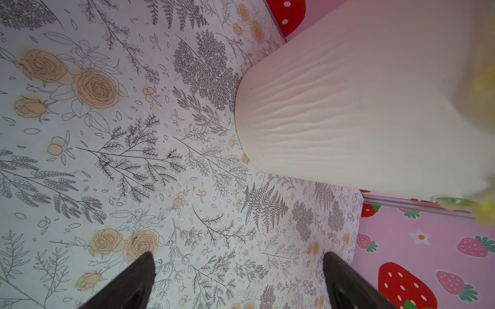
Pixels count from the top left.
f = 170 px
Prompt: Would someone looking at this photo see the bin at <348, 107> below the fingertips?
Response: no

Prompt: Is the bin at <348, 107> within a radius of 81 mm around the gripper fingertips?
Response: no

